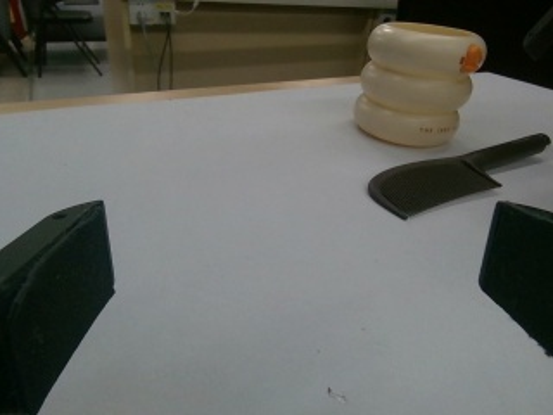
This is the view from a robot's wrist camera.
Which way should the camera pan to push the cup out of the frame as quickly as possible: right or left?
Left
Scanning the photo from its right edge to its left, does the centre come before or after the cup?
After
